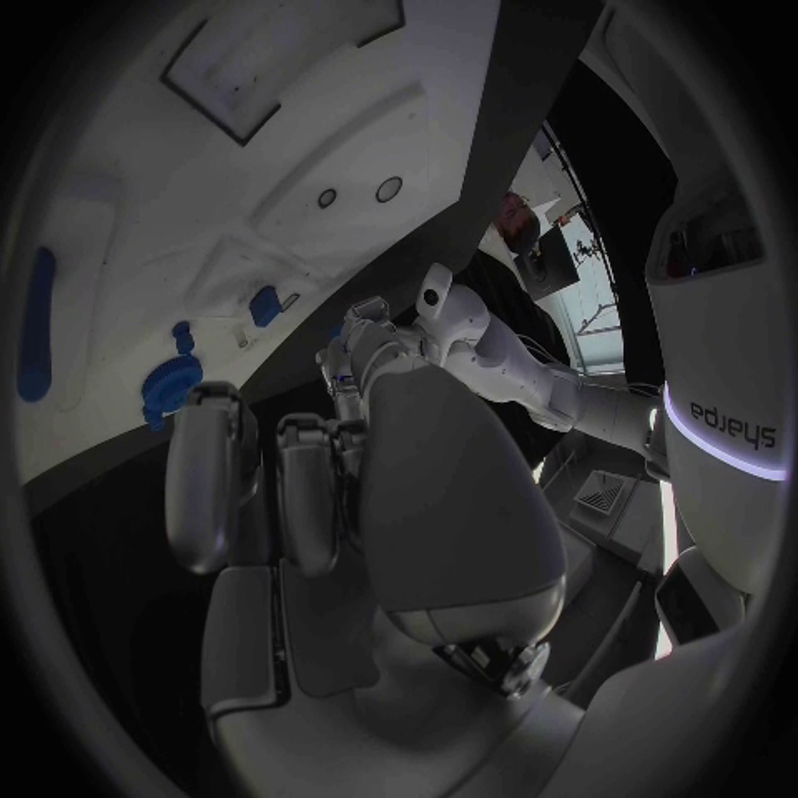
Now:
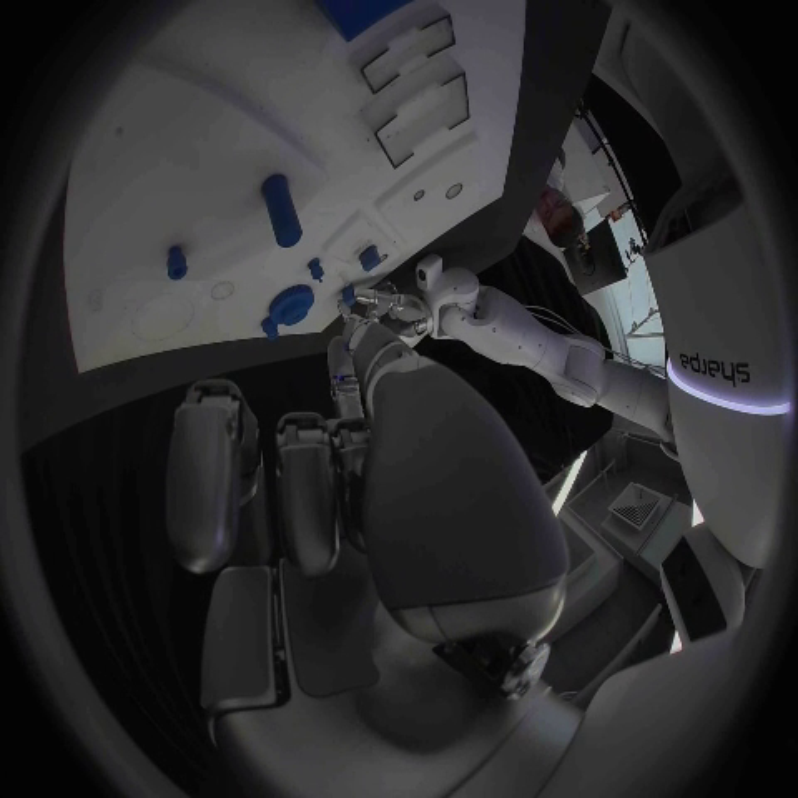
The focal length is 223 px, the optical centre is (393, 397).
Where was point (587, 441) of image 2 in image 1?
[549, 444]
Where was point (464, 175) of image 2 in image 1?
[404, 161]
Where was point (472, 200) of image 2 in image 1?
[418, 204]
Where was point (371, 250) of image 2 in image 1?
[266, 293]
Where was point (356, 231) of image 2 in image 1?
[228, 272]
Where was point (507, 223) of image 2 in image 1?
[462, 234]
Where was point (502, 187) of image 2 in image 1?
[459, 190]
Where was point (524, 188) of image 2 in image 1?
[486, 189]
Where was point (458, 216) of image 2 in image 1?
[398, 229]
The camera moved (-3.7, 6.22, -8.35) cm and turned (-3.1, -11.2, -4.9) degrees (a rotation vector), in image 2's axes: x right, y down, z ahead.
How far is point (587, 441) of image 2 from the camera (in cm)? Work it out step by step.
In image 1: (549, 444)
Lens distortion: too large to triangulate
Estimated depth ≈ 119.2 cm
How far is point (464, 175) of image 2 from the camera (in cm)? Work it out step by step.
In image 1: (404, 161)
Lens distortion: too large to triangulate
Estimated depth ≈ 19.2 cm
